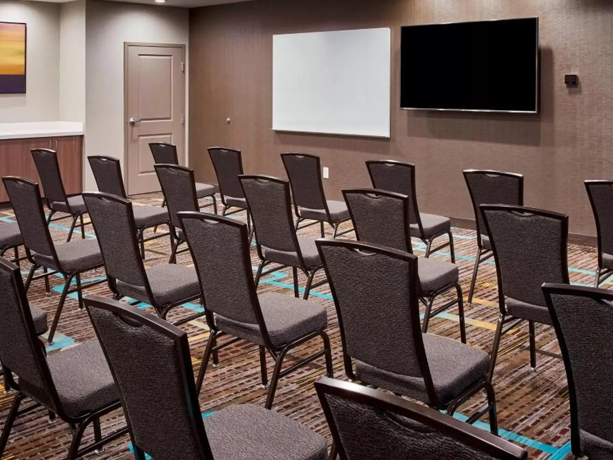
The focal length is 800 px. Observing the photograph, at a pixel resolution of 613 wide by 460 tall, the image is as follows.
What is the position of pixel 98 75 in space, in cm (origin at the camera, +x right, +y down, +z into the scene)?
(-286, -212, 1092)

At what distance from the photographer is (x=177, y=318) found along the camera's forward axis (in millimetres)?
5254

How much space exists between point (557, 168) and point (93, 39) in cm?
638

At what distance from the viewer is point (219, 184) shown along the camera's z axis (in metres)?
7.03

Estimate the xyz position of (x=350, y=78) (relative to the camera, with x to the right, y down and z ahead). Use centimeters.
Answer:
(54, -189, 991)

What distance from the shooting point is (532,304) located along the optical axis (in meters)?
3.73

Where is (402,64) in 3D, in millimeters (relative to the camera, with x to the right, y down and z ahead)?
(1107, -1913, 9211)

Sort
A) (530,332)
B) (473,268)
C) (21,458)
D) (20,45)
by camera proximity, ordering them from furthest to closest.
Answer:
(20,45)
(473,268)
(530,332)
(21,458)

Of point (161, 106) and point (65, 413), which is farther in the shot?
point (161, 106)

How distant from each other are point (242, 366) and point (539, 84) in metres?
5.17

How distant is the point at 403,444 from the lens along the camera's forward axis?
1480 mm

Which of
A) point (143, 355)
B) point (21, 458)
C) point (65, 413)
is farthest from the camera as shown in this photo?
point (21, 458)

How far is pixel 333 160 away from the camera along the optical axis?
10.2 m

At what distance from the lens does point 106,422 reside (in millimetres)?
3552

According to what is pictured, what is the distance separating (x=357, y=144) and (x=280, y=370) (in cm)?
657

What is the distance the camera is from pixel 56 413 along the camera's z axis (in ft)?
8.60

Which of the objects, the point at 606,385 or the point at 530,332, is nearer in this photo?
the point at 606,385

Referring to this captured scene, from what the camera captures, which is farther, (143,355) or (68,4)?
(68,4)

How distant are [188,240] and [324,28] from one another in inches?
278

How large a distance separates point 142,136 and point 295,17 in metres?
2.86

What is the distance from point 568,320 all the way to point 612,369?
0.58 ft

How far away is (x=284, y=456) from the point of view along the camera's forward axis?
223 centimetres

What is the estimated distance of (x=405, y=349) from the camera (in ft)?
9.17
